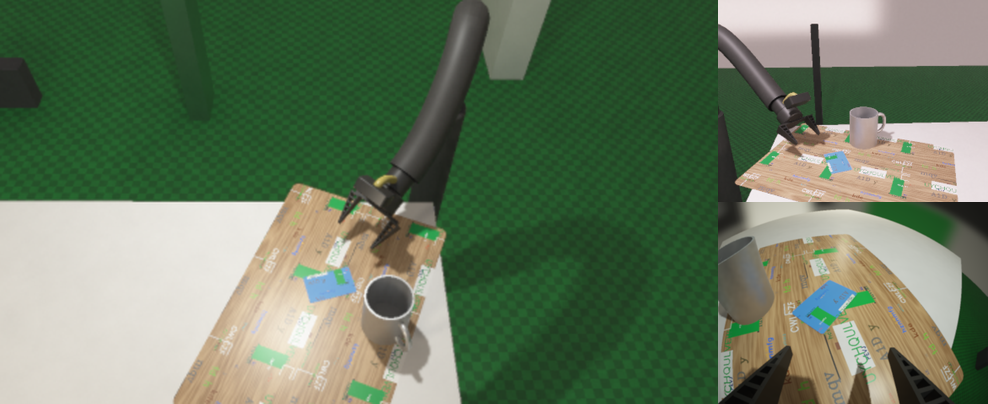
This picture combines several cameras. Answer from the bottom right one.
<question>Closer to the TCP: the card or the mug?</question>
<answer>The card.</answer>
